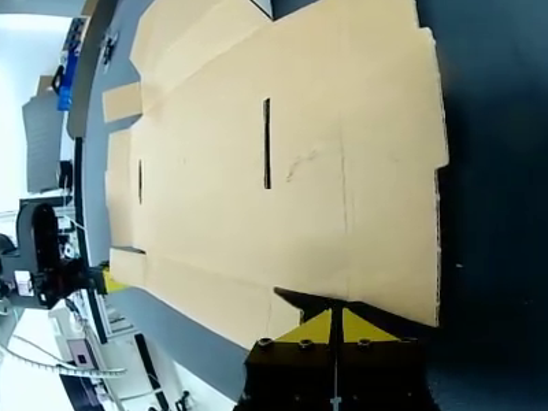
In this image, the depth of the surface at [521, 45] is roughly 0.056 meters.
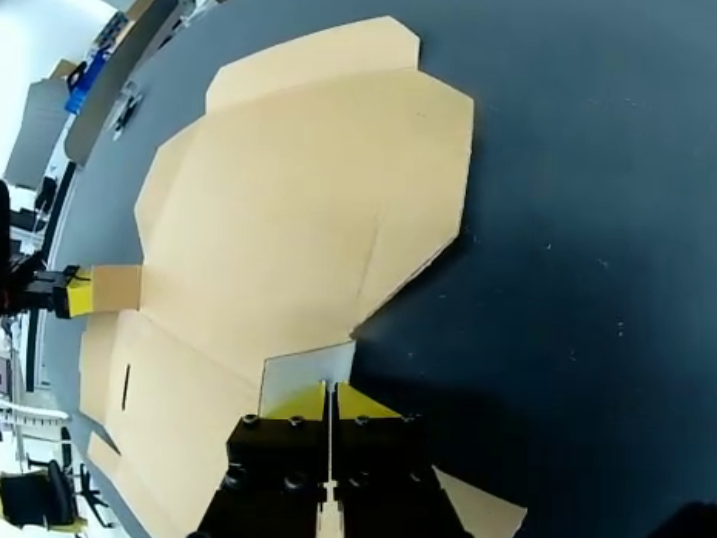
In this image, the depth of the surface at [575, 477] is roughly 0.077 meters.
